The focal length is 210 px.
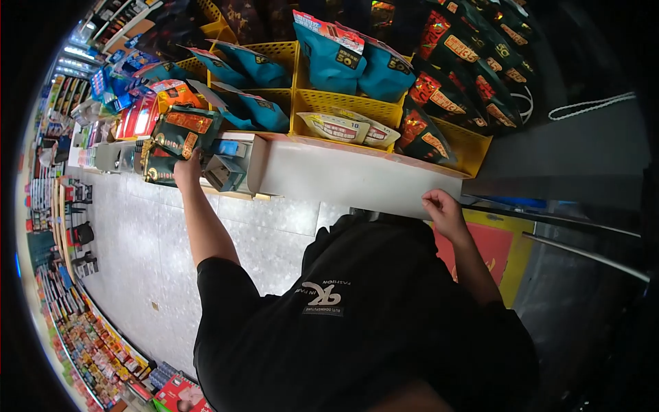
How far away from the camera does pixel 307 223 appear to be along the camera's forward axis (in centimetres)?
142.9

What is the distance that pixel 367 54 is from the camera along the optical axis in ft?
0.98

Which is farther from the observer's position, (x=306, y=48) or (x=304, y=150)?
(x=304, y=150)

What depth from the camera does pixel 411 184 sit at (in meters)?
0.57

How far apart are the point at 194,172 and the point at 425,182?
0.60m

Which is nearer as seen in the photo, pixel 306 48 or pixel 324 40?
pixel 324 40

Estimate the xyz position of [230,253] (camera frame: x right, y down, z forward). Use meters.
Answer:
(-0.208, 0.075, 0.368)

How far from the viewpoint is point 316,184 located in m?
0.59

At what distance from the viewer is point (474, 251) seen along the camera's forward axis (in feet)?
1.19

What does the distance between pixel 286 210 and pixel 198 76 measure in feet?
3.53

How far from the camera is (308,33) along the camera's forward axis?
27.1 cm

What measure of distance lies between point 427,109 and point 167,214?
2037mm

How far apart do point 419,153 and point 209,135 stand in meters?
0.55

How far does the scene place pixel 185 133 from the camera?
1.403ft

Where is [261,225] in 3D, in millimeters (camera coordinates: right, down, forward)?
(-543, 72, 1434)

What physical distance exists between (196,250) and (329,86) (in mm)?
451

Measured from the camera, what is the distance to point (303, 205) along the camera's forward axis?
1405mm

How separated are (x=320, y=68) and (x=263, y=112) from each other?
160 mm

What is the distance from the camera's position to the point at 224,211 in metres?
1.46

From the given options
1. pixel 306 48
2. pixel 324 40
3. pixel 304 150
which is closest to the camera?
pixel 324 40

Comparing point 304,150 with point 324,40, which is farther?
point 304,150

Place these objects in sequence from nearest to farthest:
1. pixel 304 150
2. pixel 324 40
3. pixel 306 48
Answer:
pixel 324 40 < pixel 306 48 < pixel 304 150

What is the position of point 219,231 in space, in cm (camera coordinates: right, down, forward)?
(-23.6, 3.2, 37.5)
